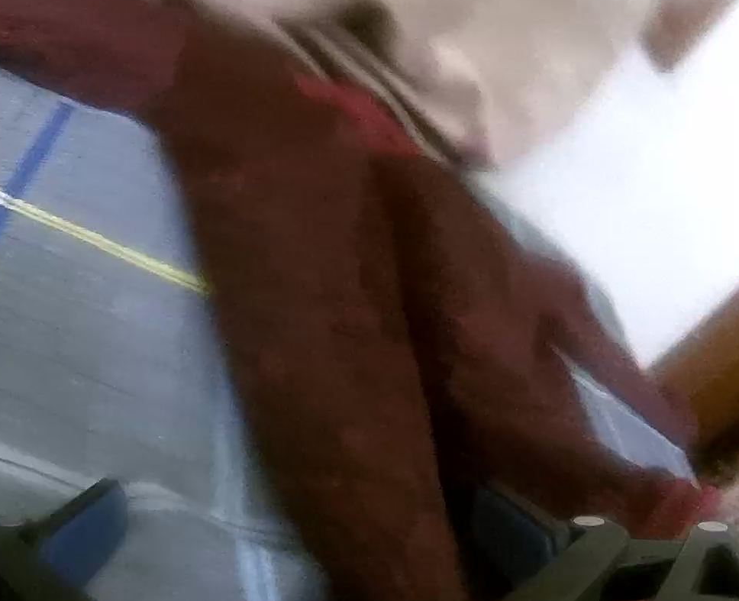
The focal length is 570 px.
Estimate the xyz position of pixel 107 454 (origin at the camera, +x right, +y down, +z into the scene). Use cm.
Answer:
(-7.5, 4.4, 14.9)

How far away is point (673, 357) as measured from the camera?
3.355ft

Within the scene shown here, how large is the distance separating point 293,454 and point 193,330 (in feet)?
0.207

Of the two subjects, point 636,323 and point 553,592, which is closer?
point 553,592

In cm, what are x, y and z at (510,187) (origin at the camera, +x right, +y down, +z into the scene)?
(19.4, -15.5, 75.6)

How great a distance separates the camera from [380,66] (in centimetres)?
56.7

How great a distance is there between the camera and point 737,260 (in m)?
0.898

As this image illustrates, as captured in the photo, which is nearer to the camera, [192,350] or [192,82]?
[192,350]

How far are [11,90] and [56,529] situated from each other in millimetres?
239

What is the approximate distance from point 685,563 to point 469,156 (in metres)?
0.591

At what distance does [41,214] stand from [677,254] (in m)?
0.945

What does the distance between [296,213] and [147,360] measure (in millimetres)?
126

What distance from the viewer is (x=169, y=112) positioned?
0.966ft

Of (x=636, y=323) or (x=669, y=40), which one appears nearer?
(x=669, y=40)

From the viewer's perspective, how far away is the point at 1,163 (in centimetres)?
19.6

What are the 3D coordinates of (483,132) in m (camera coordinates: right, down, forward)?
(0.132, -0.192, 0.625)

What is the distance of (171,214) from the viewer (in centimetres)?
25.3

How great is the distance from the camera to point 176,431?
0.174 meters

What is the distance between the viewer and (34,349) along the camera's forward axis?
6.05 inches

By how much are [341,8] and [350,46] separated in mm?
55

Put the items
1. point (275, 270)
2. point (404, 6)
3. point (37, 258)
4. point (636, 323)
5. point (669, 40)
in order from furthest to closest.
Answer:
point (636, 323), point (669, 40), point (404, 6), point (275, 270), point (37, 258)

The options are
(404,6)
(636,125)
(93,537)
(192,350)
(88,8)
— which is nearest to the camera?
(93,537)

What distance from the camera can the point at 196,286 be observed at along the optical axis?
0.231 m
